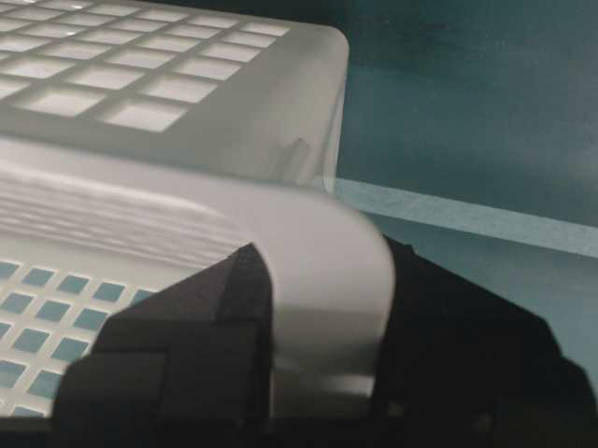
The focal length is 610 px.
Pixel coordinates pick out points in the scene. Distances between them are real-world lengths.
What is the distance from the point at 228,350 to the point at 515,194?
15.0 cm

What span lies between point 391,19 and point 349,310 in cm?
11.4

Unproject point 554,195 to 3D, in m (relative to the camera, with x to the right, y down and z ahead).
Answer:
(0.086, -0.012, 0.203)

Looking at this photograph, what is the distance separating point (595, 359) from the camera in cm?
23.7

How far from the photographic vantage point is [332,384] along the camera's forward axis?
10.5 cm

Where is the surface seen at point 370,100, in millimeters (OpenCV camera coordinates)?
(24, -43, 198)

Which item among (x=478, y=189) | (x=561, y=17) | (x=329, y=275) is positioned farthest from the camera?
(x=478, y=189)

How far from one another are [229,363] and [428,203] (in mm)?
146

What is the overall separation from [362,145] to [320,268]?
11.7 cm

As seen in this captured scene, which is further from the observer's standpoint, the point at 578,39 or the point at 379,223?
the point at 379,223

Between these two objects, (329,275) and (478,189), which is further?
(478,189)

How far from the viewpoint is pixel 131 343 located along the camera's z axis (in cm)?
8.6

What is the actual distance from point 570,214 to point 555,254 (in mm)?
17

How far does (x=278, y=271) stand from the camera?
0.098 meters

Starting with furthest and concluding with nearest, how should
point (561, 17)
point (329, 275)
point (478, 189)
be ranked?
point (478, 189), point (561, 17), point (329, 275)

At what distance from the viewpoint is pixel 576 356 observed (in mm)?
238

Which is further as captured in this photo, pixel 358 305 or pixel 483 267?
pixel 483 267

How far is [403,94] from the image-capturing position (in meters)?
0.194

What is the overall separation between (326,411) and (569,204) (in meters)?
0.135

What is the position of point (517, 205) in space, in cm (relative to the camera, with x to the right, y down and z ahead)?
(7.6, -0.9, 20.7)

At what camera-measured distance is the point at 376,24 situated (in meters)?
0.184

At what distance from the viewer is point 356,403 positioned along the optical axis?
0.106 meters

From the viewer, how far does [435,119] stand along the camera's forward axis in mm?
197
